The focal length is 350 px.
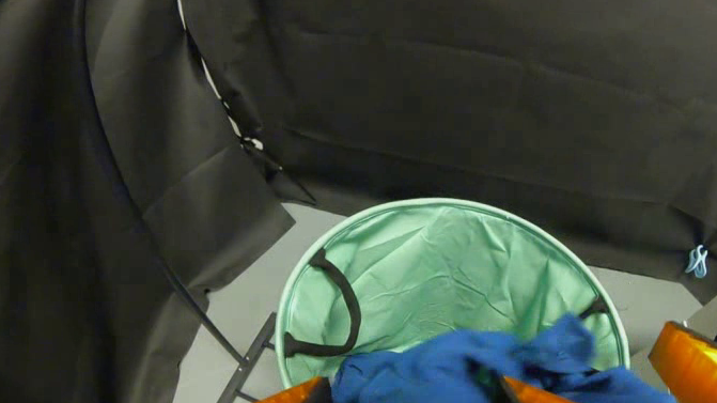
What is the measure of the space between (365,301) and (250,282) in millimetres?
581

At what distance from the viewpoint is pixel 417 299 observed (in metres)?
0.522

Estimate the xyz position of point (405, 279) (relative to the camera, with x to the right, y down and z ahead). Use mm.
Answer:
(66, 127, 476)

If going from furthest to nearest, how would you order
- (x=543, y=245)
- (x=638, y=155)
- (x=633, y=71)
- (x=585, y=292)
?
(x=638, y=155) → (x=633, y=71) → (x=543, y=245) → (x=585, y=292)

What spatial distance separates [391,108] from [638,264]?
106.8 cm

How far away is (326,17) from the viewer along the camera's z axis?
66.5 cm

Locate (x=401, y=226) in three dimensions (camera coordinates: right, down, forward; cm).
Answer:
(5.4, 3.5, 43.0)

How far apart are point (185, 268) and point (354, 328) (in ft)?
2.275

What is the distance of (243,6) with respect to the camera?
0.676 metres

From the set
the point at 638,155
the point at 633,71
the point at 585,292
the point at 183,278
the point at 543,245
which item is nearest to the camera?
the point at 585,292

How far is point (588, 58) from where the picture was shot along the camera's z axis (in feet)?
1.818

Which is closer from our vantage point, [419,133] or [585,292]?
[585,292]

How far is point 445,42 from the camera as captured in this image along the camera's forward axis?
640mm

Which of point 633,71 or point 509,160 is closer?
point 633,71

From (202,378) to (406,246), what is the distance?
0.707 m

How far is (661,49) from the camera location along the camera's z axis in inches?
17.95

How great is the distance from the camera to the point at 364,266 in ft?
1.474

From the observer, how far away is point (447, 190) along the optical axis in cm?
95.2

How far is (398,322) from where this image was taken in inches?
20.75

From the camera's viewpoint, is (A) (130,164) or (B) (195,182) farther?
(B) (195,182)

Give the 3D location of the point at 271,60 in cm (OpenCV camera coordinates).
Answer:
(-23.1, -40.4, 78.1)

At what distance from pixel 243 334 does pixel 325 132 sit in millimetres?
652

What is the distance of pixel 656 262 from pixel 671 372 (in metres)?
1.251
